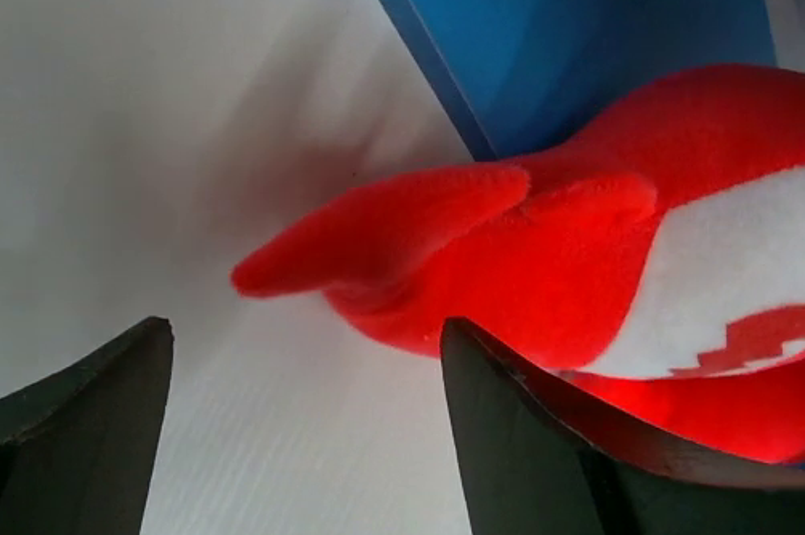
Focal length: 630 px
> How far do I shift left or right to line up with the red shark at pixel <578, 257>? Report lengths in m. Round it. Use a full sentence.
The off-center distance of the red shark at pixel <578, 257> from the gripper centerline is 0.07 m right.
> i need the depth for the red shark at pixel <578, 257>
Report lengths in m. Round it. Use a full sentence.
In this image, the depth of the red shark at pixel <578, 257> is roughly 0.17 m.
